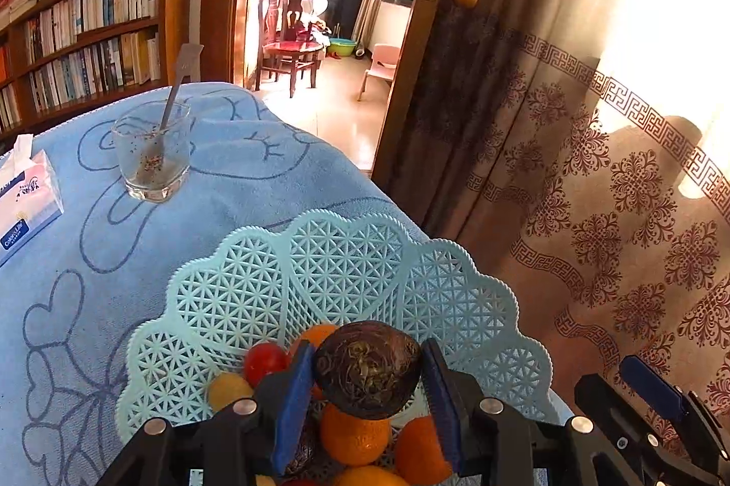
The width across the dark brown round fruit at (366, 366) works out to 39 millimetres.
In this photo, of the mint lattice basket and the dark brown round fruit at (366, 366), the one closer to the camera is the dark brown round fruit.
